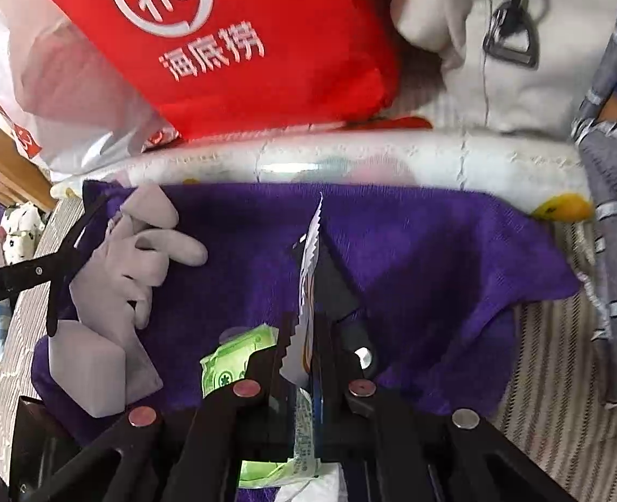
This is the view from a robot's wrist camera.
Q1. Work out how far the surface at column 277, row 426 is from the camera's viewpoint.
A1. 6.9 centimeters

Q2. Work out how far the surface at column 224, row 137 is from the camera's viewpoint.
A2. 29.2 centimeters

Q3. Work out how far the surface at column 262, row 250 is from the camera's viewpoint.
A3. 21.6 centimeters

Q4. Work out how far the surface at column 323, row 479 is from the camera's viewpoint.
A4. 12.3 centimeters

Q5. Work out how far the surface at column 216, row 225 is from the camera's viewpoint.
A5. 23.0 centimeters

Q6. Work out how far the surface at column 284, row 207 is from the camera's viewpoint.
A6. 20.1 centimeters

